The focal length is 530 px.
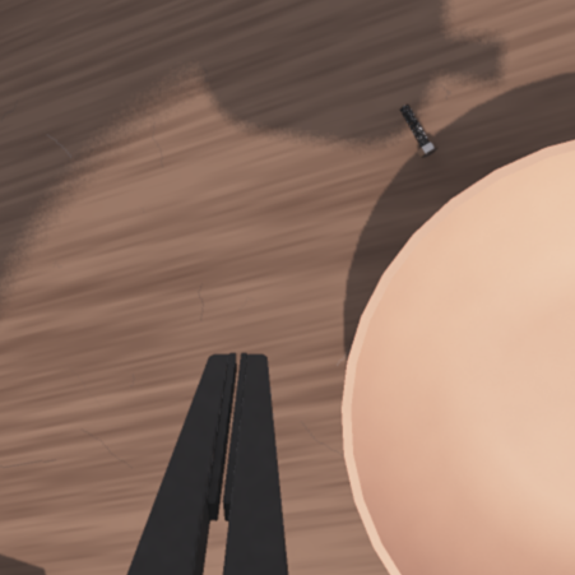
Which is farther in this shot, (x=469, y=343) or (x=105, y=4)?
(x=105, y=4)

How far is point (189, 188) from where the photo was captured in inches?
8.78

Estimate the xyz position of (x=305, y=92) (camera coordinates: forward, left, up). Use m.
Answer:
(0.211, -0.007, 0.078)

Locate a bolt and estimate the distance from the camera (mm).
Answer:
(418, 133), 197 mm

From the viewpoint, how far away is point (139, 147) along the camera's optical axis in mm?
228

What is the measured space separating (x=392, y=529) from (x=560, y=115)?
0.156 m

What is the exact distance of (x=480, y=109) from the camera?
0.196 m

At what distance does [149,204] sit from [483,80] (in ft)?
0.463

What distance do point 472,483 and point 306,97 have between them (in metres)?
0.160

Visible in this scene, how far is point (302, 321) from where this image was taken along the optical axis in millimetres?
212

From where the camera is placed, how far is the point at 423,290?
0.180 m

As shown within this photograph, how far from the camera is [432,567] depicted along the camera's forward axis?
0.577 feet

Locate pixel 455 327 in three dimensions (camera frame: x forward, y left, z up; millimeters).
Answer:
(190, -61, -14)

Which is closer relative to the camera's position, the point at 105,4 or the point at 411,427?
the point at 411,427

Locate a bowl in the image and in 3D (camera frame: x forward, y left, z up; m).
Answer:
[514, 406], at (0.190, -0.082, -0.043)

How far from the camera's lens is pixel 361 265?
0.678ft

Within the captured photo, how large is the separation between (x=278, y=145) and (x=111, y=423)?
139 millimetres

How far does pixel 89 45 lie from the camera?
0.233 m
